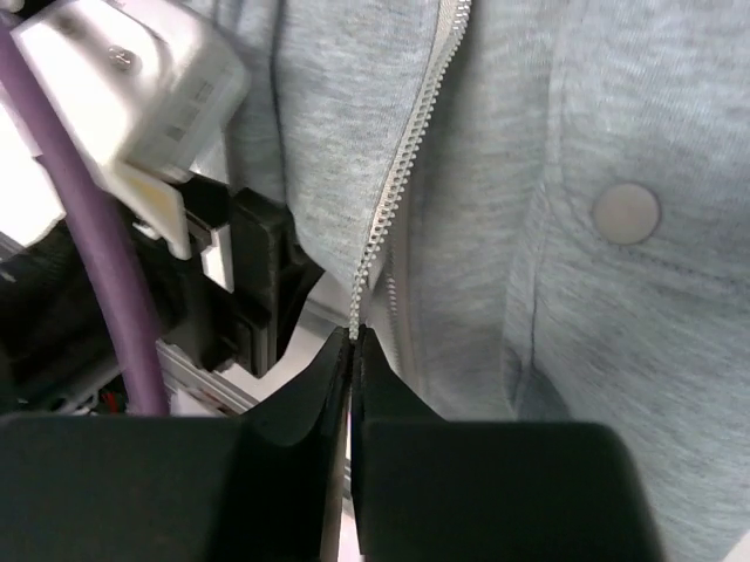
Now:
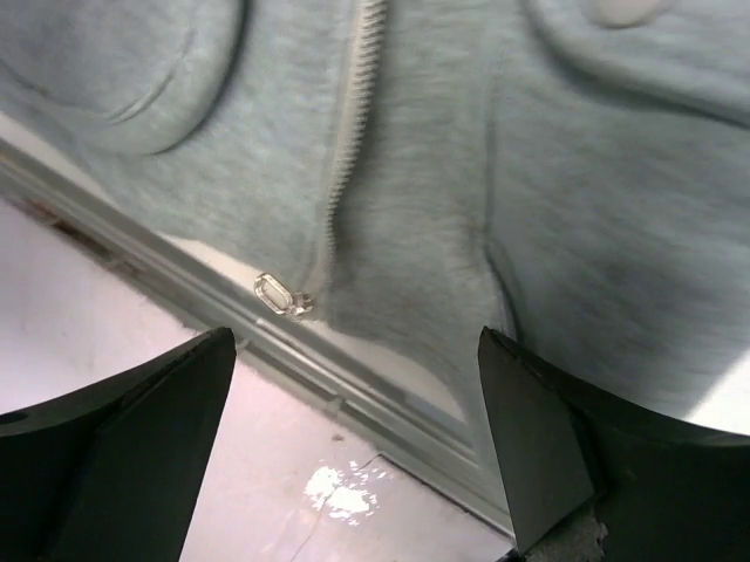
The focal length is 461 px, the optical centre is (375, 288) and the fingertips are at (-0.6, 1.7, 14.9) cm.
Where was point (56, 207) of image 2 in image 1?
[217, 394]
